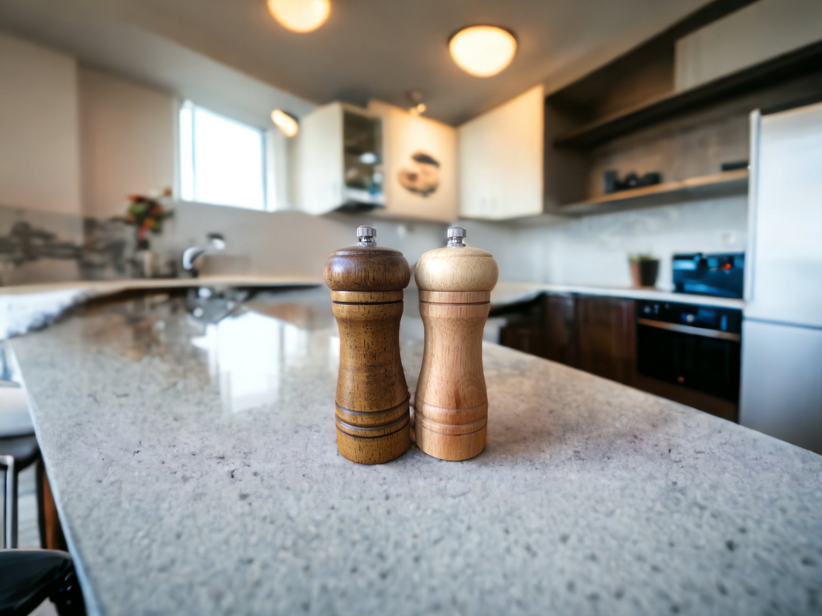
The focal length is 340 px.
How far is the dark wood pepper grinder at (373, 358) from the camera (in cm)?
31.6
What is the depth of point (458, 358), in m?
0.32
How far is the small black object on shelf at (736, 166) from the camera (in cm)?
177.8
